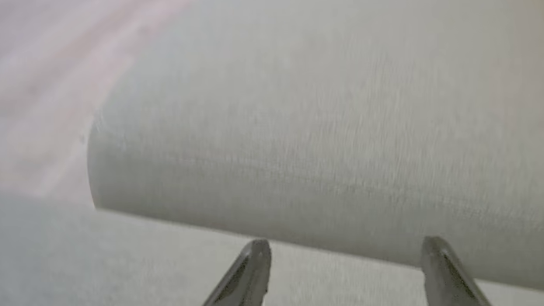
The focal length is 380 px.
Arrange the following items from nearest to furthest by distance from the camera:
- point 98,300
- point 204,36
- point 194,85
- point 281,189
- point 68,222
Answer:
point 98,300
point 68,222
point 281,189
point 194,85
point 204,36

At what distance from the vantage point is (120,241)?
28.6 centimetres

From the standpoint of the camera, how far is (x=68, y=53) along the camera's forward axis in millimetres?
1330

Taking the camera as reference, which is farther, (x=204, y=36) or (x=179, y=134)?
(x=204, y=36)

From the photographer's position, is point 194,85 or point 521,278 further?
point 194,85

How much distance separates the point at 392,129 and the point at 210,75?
0.712 feet

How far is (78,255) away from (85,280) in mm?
25

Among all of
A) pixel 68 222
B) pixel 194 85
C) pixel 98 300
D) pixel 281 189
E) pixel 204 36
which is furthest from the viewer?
pixel 204 36

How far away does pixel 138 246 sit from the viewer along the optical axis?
28.2 cm

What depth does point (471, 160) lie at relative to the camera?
0.356 meters

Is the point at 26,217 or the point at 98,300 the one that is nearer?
the point at 98,300

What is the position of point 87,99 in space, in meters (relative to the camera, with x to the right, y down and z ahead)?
(-0.476, -0.134, 1.136)

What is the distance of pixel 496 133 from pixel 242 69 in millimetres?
293

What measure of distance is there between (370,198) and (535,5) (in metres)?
0.583

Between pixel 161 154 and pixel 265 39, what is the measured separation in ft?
0.690

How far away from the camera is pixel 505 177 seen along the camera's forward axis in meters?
0.343

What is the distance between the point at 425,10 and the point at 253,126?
0.358 metres

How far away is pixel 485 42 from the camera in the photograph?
0.520m

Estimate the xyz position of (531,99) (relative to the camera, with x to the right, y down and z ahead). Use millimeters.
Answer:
(309, -69, 430)

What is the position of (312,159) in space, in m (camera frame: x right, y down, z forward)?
(0.039, 0.006, 0.375)

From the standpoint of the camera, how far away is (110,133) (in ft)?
1.446

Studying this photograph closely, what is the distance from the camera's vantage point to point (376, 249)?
357mm

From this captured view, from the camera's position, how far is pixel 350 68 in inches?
18.20
